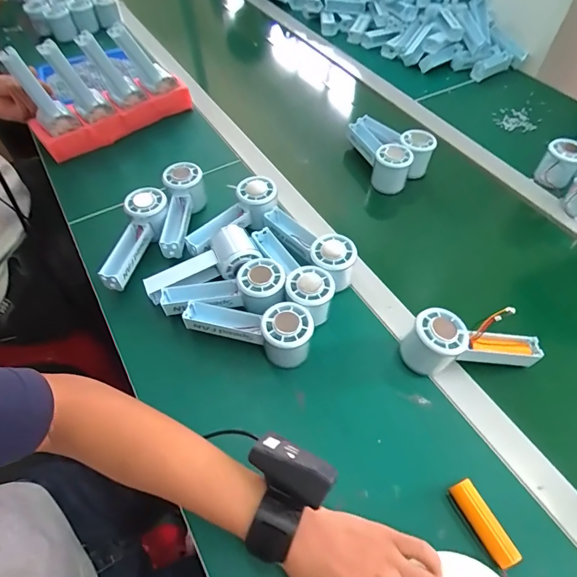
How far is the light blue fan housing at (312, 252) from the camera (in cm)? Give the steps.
Edges: (266, 213), (349, 285)
Physical size ~ 15.1 cm
Size in the image = sqrt((349 - 266)**2 + (285 - 213)**2) = 110 px
Focal length ~ 400 px
Depth = focal length * physical size / size in the image = 400 * 15.1 / 110 = 54.9 cm
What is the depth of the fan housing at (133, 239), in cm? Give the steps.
Edges: (153, 187), (115, 290)
Physical size ~ 14.9 cm
Size in the image = sqrt((153 - 115)**2 + (290 - 187)**2) = 110 px
Depth = focal length * physical size / size in the image = 400 * 14.9 / 110 = 54.2 cm
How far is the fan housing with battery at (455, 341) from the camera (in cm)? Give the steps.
Edges: (399, 353), (538, 340)
Physical size ~ 15.6 cm
Size in the image = sqrt((538 - 399)**2 + (353 - 340)**2) = 140 px
Depth = focal length * physical size / size in the image = 400 * 15.6 / 140 = 44.6 cm
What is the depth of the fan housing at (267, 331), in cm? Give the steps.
Edges: (189, 303), (308, 354)
Physical size ~ 15.3 cm
Size in the image = sqrt((308 - 189)**2 + (354 - 303)**2) = 129 px
Depth = focal length * physical size / size in the image = 400 * 15.3 / 129 = 47.4 cm
